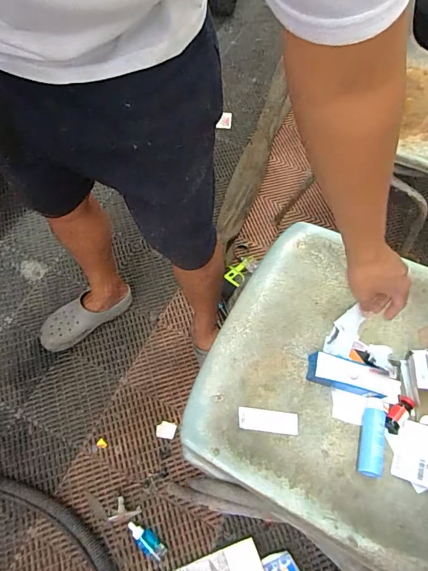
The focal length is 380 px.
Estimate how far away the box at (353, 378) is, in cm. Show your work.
Edge pixels: (308, 364), (401, 391)
Physical size ≈ 15.2 cm
Size in pixels = √((401 − 308)² + (391 − 364)²) = 97 px
Depth = focal length × physical size ÷ size in pixels = 380 × 15.2 ÷ 97 = 59.5 cm
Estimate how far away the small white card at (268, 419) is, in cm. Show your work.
Edge pixels: (238, 417), (298, 425)
Physical size ≈ 9.0 cm
Size in pixels = √((298 − 238)² + (425 − 417)²) = 61 px
Depth = focal length × physical size ÷ size in pixels = 380 × 9.0 ÷ 61 = 56.1 cm
